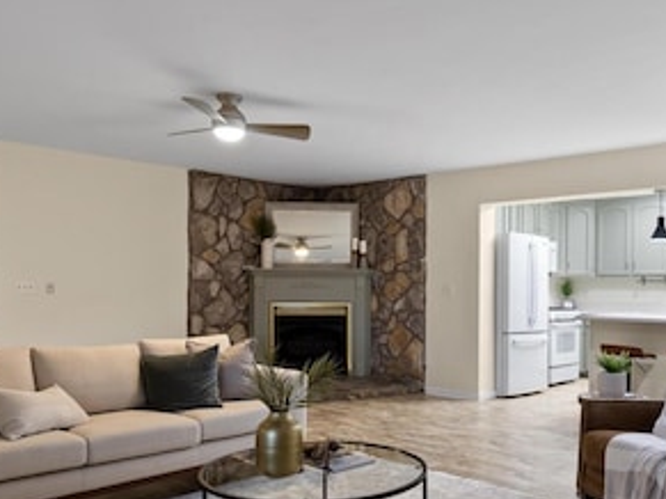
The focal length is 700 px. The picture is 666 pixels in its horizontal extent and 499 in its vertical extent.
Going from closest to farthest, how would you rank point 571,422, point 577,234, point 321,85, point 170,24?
point 170,24
point 321,85
point 571,422
point 577,234

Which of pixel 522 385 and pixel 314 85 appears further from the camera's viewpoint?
pixel 522 385

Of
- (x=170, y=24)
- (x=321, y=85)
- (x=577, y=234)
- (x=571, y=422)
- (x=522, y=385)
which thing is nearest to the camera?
(x=170, y=24)

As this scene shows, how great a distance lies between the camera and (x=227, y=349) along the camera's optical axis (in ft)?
15.5

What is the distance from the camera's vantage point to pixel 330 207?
27.7 feet

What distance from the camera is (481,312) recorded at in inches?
281

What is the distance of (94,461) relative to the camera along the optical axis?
3545mm

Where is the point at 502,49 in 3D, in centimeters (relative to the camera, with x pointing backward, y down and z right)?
(-367, -105, 91)

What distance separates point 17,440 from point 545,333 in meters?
5.76

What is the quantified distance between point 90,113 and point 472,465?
12.2 feet

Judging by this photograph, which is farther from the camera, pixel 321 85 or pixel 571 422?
pixel 571 422

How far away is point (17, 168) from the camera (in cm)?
667

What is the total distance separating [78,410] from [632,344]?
4414 mm

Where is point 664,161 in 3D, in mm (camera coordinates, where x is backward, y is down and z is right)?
(-5636, -745, 2809)

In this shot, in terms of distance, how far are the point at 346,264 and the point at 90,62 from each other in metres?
4.59

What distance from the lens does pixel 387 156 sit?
6739 mm

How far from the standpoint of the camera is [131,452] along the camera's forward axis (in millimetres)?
3665

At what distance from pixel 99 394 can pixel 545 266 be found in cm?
522

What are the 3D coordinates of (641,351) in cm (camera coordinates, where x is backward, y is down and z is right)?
(-561, 87, 264)

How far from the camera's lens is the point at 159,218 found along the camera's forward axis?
767cm

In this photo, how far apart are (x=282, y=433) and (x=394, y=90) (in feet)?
8.12

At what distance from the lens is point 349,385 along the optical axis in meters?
7.56

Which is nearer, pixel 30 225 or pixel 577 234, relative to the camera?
pixel 30 225
